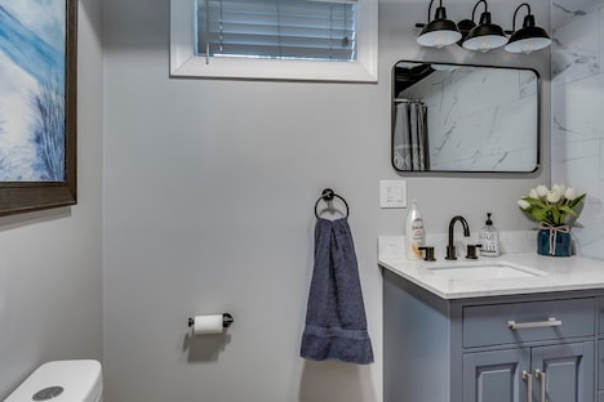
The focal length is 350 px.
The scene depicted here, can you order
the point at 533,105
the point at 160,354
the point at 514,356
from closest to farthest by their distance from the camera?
the point at 514,356
the point at 160,354
the point at 533,105

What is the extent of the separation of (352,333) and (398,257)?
0.41 metres

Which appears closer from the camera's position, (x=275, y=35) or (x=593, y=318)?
(x=593, y=318)

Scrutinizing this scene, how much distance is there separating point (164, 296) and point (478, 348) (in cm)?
122

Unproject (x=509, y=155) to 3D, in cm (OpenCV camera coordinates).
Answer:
(106, -24, 181)

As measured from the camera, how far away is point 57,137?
1014 millimetres

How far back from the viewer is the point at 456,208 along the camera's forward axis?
1.75 metres

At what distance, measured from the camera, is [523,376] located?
126 cm

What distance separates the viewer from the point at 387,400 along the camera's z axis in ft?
5.50

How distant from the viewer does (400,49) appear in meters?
1.67

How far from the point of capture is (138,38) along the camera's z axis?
1.45m

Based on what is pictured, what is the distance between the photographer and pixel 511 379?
4.14 feet

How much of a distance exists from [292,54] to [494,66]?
3.38 ft

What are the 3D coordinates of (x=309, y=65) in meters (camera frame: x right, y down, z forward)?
(0.03, -0.62, 1.57)

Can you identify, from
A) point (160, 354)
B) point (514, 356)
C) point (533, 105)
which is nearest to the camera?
point (514, 356)

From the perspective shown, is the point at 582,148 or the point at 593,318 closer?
the point at 593,318

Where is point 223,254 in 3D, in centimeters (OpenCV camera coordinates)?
(-34, 23, 156)

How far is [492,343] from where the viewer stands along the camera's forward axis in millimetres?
1235

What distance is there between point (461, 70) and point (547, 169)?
27.7 inches

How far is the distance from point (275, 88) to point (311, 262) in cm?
80

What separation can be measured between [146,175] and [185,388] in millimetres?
934

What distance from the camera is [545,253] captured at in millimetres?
1746

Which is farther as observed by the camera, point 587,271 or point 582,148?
point 582,148
